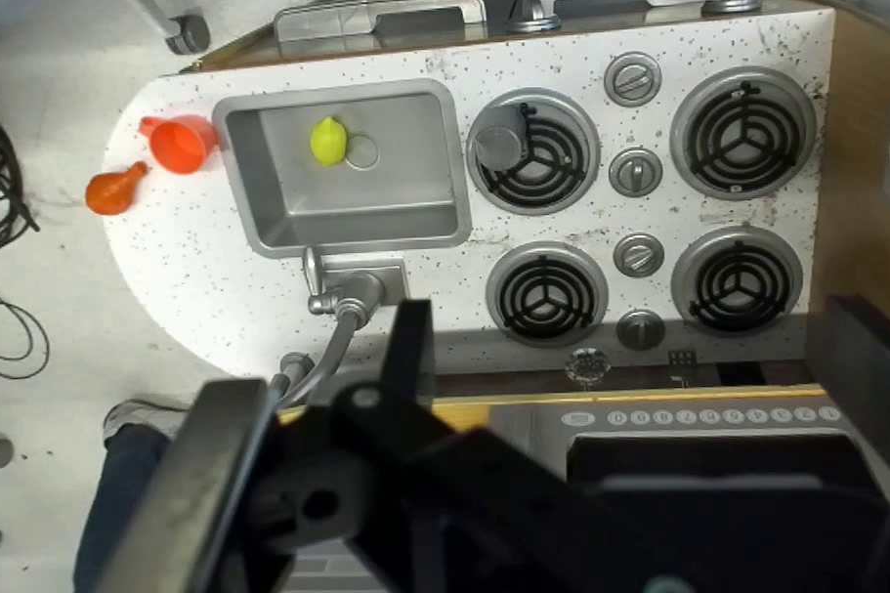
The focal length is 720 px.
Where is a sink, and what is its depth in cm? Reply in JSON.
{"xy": [402, 174], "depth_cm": 80.1}
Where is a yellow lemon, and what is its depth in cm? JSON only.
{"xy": [327, 142], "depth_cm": 76.5}
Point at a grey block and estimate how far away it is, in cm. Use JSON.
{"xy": [498, 142], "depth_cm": 62.6}
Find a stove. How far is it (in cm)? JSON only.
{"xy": [583, 230], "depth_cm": 74.3}
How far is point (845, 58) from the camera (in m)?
0.62
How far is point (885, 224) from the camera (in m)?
0.57
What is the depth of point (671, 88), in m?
0.67
